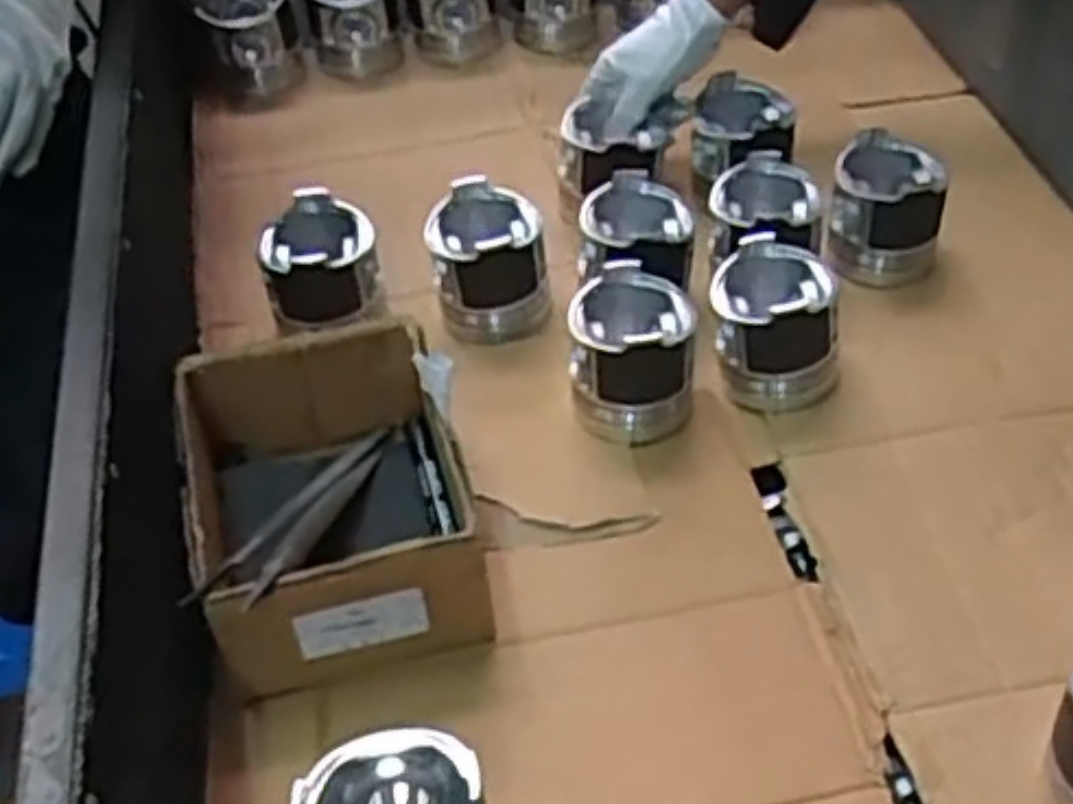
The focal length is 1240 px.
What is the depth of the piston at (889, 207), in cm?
93.4
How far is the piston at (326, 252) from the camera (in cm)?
88.3
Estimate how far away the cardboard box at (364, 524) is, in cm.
72.6
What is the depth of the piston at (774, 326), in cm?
83.8
